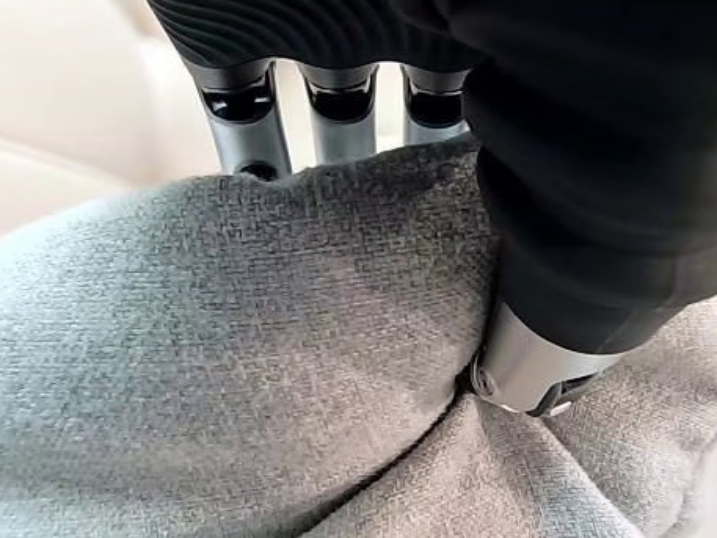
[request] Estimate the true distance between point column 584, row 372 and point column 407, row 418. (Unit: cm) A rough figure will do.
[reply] 3 centimeters
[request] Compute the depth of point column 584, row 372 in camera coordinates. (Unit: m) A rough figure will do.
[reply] 0.07 meters
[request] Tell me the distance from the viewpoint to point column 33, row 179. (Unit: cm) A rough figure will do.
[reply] 42 centimeters
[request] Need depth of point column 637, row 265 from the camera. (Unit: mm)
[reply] 60 millimeters
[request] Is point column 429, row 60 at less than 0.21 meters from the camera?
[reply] yes
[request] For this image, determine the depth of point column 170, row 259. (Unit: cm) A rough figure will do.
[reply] 7 centimeters
